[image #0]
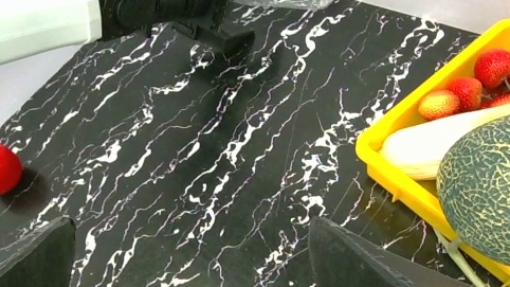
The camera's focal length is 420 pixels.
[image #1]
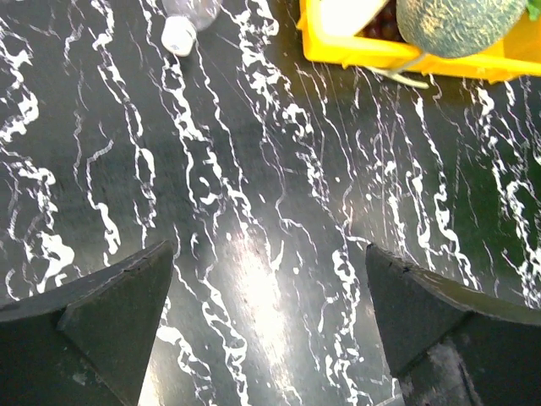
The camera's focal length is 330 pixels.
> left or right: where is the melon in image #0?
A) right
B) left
A
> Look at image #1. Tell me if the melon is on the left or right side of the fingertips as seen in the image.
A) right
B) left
A
